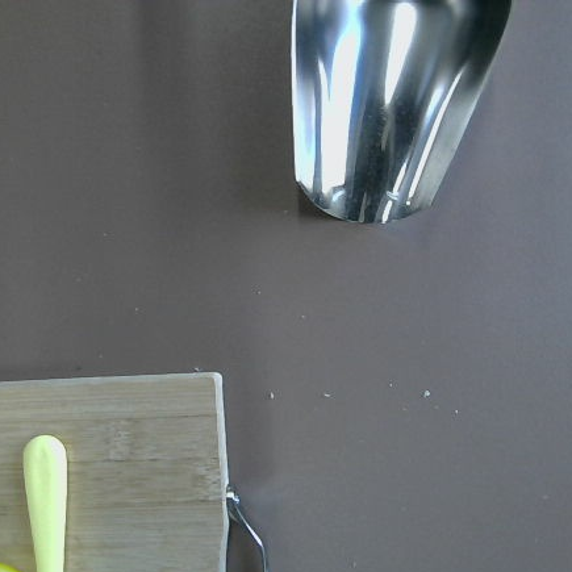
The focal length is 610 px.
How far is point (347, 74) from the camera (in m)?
0.290
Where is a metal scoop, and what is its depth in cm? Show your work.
Position in the image: (388, 72)
Opposite edges: (293, 111), (472, 111)
Size in the image = 472 - 293 = 179 px
Actual size ≈ 8.3 cm
Distance = focal length × actual size / size in the image = 610 × 8.3 / 179 = 28.3 cm
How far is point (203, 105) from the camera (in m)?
0.321
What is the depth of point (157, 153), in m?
0.325
